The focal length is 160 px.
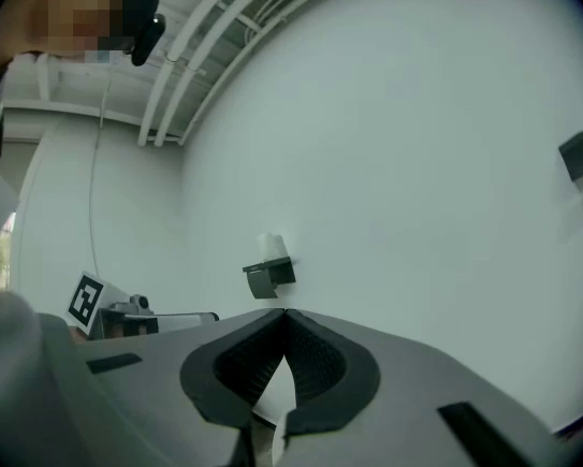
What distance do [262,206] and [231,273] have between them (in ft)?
1.426

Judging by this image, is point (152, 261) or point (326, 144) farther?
point (152, 261)

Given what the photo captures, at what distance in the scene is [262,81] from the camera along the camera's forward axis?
74.3 centimetres

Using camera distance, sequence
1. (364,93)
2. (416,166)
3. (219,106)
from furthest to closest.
(219,106)
(364,93)
(416,166)

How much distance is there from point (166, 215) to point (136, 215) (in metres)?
0.275

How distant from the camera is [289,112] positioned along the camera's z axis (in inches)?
24.60

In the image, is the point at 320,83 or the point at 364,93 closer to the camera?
the point at 364,93

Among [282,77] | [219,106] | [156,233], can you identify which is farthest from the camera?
[156,233]

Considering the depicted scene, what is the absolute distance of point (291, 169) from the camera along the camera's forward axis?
620mm

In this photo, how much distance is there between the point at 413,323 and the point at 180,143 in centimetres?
228.2

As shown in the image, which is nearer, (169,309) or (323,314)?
(323,314)

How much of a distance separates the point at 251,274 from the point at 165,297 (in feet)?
3.437

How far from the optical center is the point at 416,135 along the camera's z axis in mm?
353

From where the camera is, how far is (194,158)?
1.271 m

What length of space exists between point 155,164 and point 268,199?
5.084 ft

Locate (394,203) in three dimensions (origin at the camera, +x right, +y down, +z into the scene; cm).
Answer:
(28.8, -8.2, 40.6)

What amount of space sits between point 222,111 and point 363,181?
1.214 m

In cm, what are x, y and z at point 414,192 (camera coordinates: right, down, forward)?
(33.4, -10.7, 37.1)

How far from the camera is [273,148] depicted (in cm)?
68.0

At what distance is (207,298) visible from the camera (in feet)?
3.519

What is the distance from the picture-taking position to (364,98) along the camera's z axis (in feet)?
1.410

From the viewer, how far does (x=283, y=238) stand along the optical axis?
64.2 cm

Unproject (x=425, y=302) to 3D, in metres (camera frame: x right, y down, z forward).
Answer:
(0.361, 0.187, 0.349)
